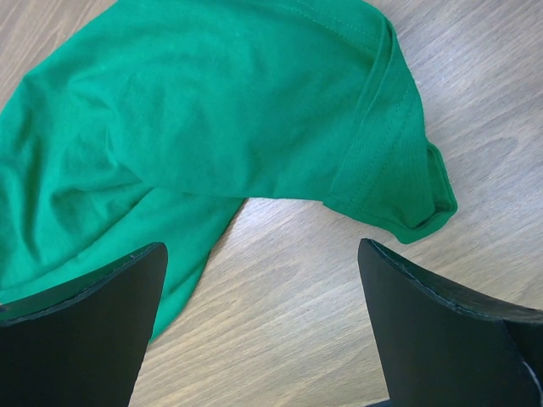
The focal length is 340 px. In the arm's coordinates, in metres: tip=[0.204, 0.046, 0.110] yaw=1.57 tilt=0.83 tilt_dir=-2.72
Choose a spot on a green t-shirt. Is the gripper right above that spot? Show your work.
Green t-shirt: at (180, 109)
Where the gripper would land: (320, 217)
Offset right in the picture ≈ -0.071 m
Offset up in the picture ≈ 0.070 m
Picture right, in the arm's axes = (cos(yaw), sin(yaw)) = (cos(1.57), sin(1.57)) = (0.001, 1.000)
Picture up, in the arm's axes = (-sin(yaw), cos(yaw)) = (-1.000, 0.001)
Move = offset right × picture right + offset up × picture up = -0.071 × (0.001, 1.000) + 0.070 × (-1.000, 0.001) = (-0.070, -0.071) m
New position = tip + move = (0.204, 0.046) + (-0.070, -0.071) = (0.134, -0.025) m
Distance to move = √((-0.070)² + (-0.071)²) = 0.100 m
Lined up (within 0.02 m)? 0.100 ≥ 0.02, so no
